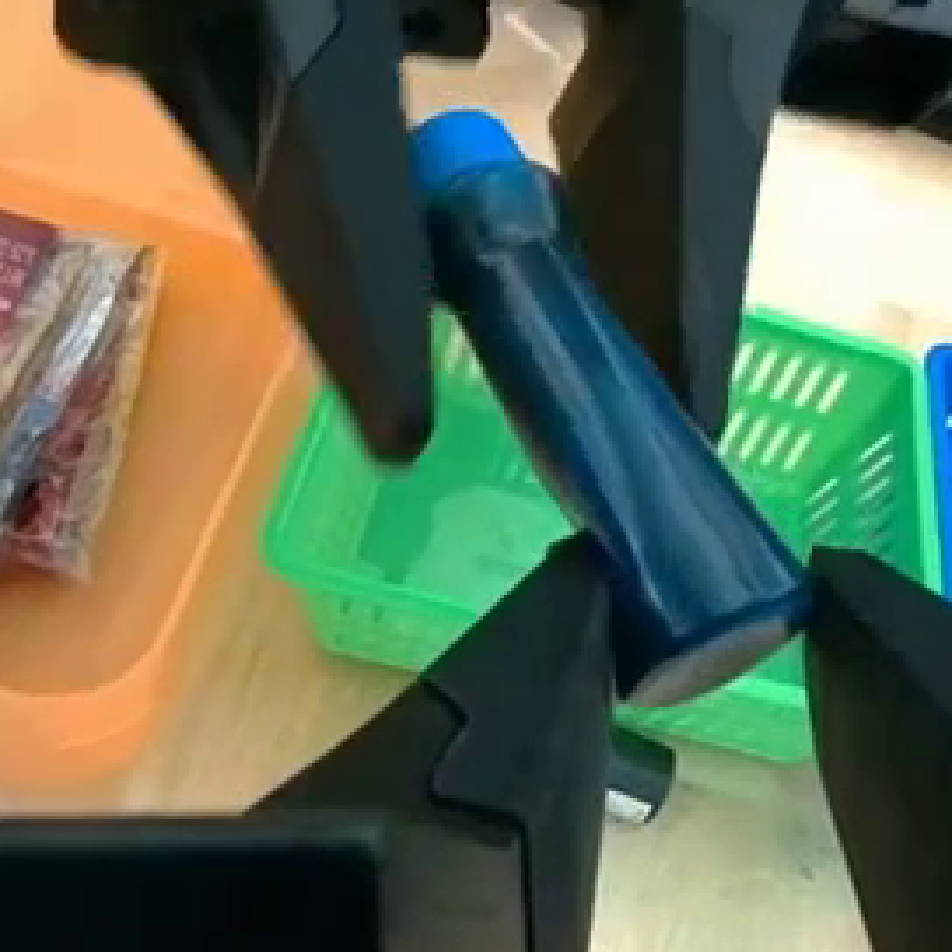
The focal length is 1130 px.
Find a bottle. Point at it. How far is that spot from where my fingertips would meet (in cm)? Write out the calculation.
Where the fingertips would meet: at (701, 583), depth ≈ 10.9 cm
Bottle: at (708, 579), depth ≈ 9.4 cm
Ahead = object depth − fingertip depth = 9.4 − 10.9 = -1.5 cm
Right of the fingertips ≈ -0.1 cm
Down from the fingertips ≈ -0.3 cm
Straight-line distance = √(ahead² + right² + down²) = √((-1.5)² + (-0.1)² + (-0.3)²) = 1.5 cm
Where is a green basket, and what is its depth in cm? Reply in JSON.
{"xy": [404, 547], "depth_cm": 29.6}
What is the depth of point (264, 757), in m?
0.255
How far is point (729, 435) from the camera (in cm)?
33.1
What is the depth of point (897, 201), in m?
0.443
